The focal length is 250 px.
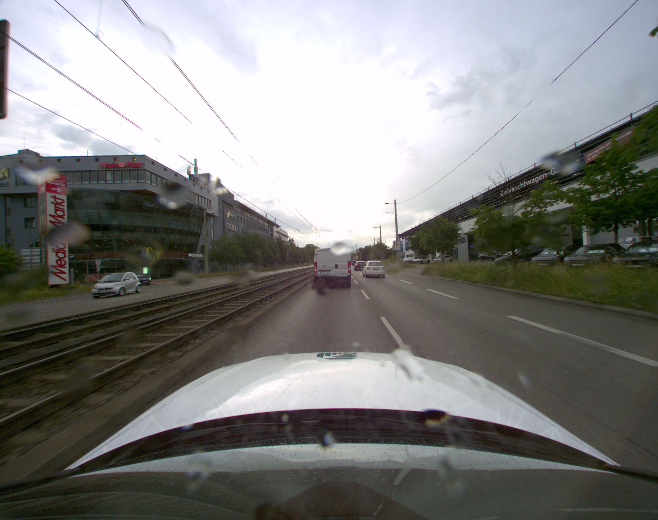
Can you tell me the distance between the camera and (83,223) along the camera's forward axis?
4097 centimetres

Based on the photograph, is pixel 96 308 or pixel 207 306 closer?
pixel 207 306

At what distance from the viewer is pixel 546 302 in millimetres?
8376

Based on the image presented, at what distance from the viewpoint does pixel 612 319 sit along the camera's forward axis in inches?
231

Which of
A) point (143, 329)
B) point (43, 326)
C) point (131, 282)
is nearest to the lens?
point (143, 329)

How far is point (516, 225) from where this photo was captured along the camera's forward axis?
40.5ft

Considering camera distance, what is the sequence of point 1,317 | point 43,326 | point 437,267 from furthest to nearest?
point 437,267, point 1,317, point 43,326

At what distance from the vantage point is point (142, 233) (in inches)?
1776

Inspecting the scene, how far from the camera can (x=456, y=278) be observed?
16.4m

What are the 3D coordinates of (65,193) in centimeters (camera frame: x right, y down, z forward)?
(-2240, -537, 2053)

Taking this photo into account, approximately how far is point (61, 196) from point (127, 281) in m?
11.6

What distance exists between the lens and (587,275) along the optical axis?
8532 mm

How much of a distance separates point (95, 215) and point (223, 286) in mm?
41812

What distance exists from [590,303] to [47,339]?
14.1 meters

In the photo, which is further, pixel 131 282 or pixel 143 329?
pixel 131 282

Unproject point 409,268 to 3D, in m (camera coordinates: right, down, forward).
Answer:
(10.71, 1.42, 34.94)

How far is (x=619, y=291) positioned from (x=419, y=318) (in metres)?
6.56

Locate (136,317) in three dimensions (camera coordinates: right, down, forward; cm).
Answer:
(-595, 174, 742)

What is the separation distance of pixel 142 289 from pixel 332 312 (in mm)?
17540

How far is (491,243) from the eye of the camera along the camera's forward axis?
12.9 m

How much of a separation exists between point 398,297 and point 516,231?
697 cm

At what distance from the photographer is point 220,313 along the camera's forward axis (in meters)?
7.85

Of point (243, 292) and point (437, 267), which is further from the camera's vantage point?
point (437, 267)
